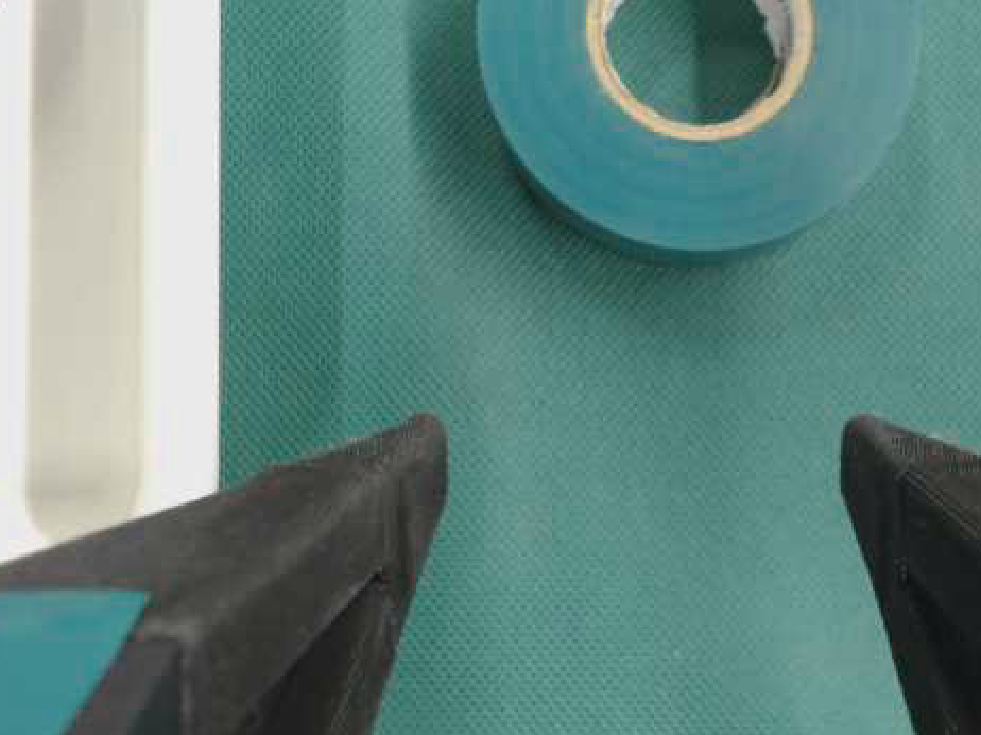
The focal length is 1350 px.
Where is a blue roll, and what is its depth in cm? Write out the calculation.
Location: (665, 190)
Opposite edges: (485, 77), (914, 77)
Size in pixels = 914 − 485 = 429 px
True size ≈ 7.0 cm
Depth = focal length × true size / size in pixels = 1350 × 7.0 / 429 = 22.0 cm
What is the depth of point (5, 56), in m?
0.23
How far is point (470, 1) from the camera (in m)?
0.23
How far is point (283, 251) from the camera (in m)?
0.23
